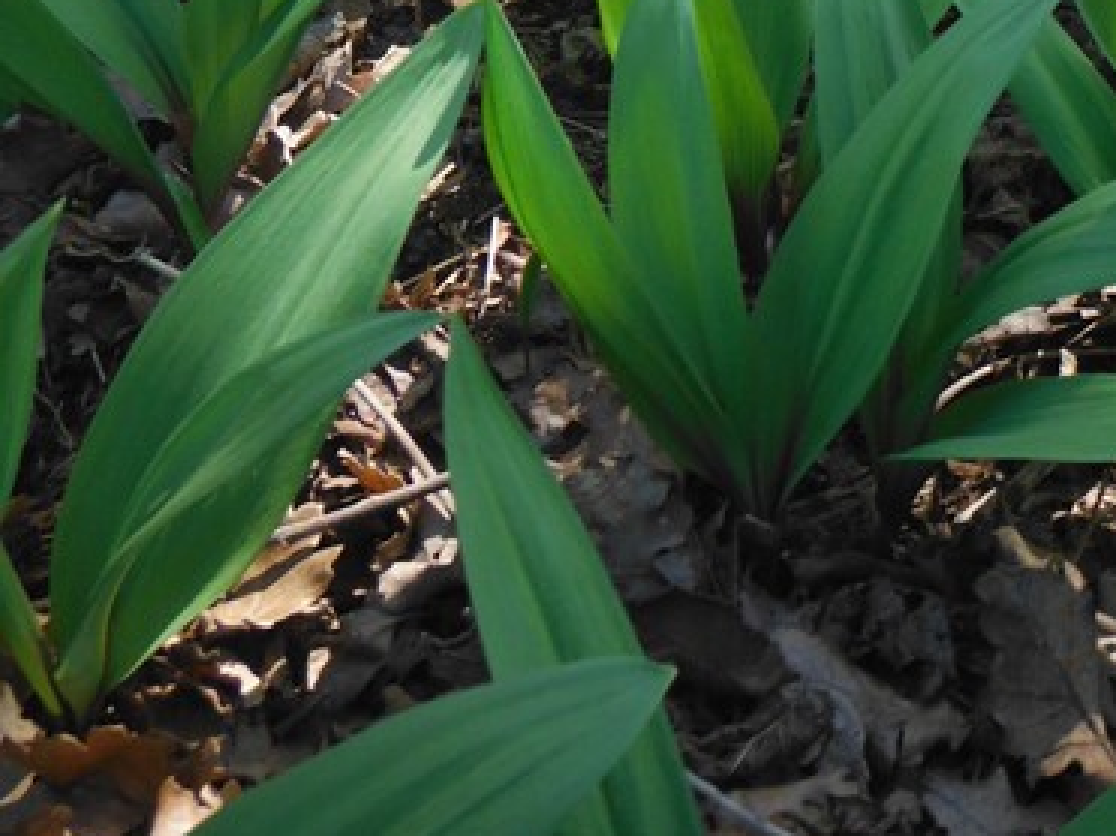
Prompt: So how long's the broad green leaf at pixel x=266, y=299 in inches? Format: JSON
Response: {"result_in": 7.7}

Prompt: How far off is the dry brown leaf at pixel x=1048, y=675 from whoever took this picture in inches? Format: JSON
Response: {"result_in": 30.4}

